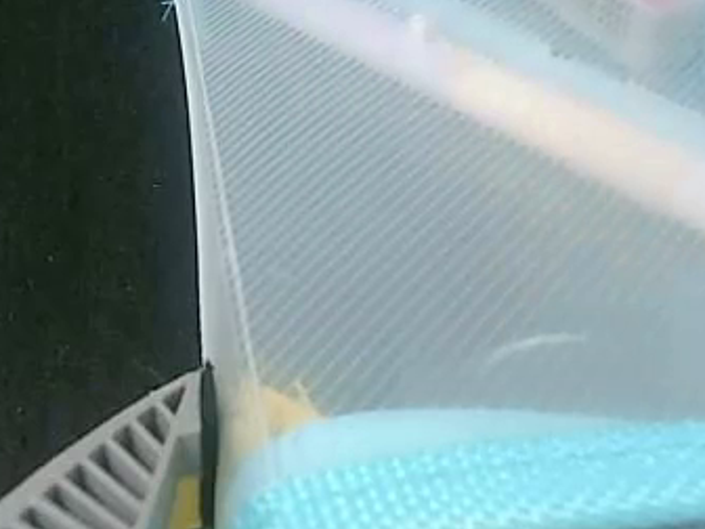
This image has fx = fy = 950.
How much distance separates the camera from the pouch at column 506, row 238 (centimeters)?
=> 20.3 cm
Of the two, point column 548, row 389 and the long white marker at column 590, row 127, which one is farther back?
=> the long white marker at column 590, row 127
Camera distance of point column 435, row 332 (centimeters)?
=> 18.1 cm
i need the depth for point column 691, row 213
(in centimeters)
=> 21.0 cm
